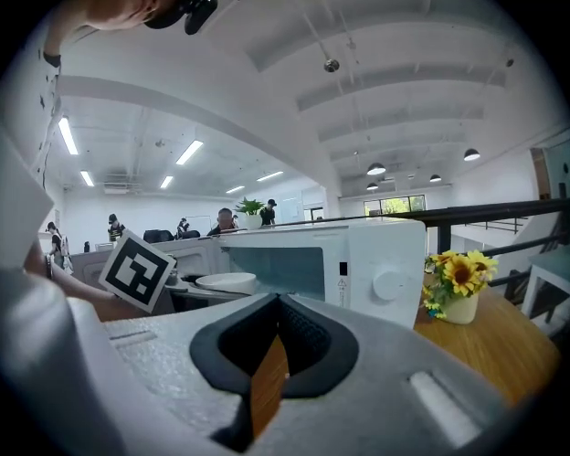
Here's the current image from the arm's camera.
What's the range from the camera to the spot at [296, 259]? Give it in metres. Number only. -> 0.53
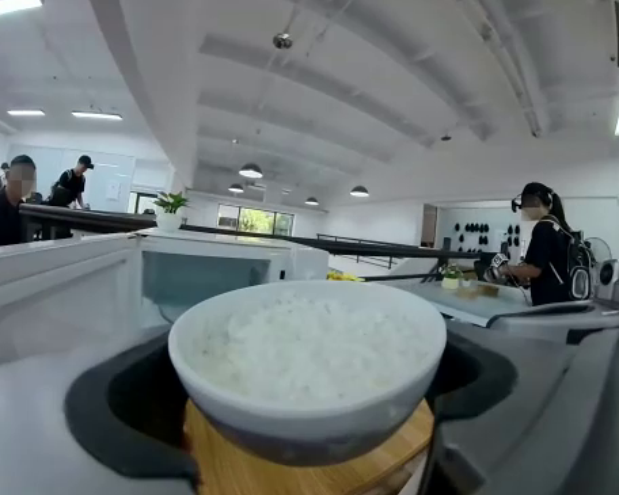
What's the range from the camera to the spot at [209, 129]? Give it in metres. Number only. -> 4.17
